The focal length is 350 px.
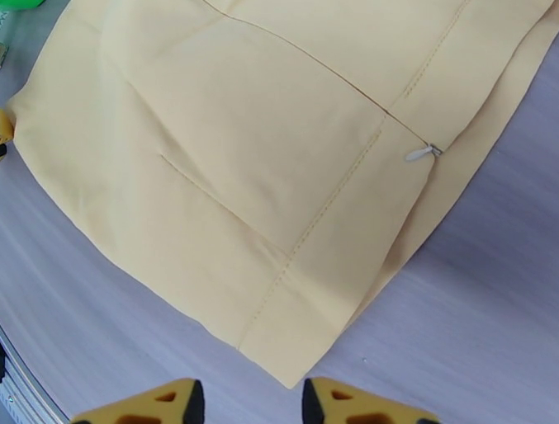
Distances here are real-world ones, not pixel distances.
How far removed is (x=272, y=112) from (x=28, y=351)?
13.67 inches

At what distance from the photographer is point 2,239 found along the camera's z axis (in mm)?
296

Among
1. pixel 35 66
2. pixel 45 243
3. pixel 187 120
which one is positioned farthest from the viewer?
pixel 35 66

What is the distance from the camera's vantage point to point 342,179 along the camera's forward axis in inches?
6.94

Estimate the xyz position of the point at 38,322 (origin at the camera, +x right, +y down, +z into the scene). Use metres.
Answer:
(-0.235, 0.107, 0.265)

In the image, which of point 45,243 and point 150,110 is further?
point 45,243

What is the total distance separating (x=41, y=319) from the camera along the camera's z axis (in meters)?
0.26

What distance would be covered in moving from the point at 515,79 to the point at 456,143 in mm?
58

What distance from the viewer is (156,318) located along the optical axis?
0.21 m

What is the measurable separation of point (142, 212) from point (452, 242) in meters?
0.19

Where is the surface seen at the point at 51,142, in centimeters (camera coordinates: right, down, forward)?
(-20.7, -6.6, 26.2)

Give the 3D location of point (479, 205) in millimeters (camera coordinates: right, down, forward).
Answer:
(100, -4, 152)

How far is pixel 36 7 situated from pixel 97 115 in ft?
0.89

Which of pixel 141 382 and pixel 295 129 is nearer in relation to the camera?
pixel 295 129

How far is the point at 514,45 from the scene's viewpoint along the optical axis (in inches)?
5.63

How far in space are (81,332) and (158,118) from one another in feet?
0.60

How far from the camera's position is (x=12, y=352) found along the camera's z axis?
0.29 m

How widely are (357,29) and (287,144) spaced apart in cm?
8.1

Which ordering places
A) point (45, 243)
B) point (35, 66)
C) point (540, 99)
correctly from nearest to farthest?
1. point (540, 99)
2. point (45, 243)
3. point (35, 66)

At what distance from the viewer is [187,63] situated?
8.35 inches

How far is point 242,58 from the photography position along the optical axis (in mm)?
199

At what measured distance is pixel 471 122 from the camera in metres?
0.15

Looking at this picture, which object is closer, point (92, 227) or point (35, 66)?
point (92, 227)
